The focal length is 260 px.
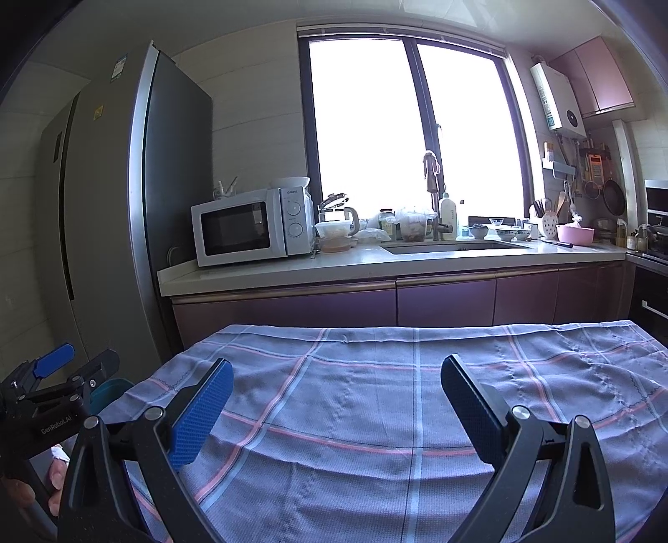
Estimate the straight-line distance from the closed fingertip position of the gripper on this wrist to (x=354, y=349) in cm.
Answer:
28.0

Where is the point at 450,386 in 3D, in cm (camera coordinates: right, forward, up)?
(4.8, 9.5, -4.1)

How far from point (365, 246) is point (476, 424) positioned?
103.4 centimetres

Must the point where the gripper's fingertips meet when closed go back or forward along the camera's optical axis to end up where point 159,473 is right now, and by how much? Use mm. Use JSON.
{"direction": "back", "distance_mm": 90}

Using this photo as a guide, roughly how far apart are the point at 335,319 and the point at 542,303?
758 mm

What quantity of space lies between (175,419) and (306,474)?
172mm

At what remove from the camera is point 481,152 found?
122.4 cm

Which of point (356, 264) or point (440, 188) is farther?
point (440, 188)

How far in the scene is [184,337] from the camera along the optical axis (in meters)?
0.755

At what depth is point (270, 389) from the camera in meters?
0.313

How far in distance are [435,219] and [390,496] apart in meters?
1.174

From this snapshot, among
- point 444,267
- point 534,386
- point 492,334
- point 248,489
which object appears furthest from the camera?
point 444,267

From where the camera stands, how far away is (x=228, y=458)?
196 mm

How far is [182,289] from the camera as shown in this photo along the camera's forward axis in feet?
2.325

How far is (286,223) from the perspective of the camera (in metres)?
0.859

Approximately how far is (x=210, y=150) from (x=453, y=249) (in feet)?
4.254

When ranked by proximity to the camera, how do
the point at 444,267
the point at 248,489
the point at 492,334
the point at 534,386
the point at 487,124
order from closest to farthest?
the point at 248,489, the point at 534,386, the point at 492,334, the point at 444,267, the point at 487,124

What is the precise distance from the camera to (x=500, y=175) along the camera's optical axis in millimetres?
1259

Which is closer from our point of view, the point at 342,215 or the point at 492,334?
the point at 492,334

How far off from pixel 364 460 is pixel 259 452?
10.2 cm

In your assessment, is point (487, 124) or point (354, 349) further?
point (487, 124)

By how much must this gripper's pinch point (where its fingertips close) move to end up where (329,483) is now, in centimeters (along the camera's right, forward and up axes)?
(-0.7, 4.3, -12.9)

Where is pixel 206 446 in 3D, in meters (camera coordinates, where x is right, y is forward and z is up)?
(-0.136, 0.208, -0.165)

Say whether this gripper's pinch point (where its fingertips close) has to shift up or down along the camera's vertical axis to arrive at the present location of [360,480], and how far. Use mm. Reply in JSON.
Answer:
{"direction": "down", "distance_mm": 126}

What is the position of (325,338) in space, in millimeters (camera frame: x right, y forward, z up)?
(-18, 447, -87)

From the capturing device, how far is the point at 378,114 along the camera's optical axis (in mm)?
1171

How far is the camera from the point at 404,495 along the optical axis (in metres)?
0.151
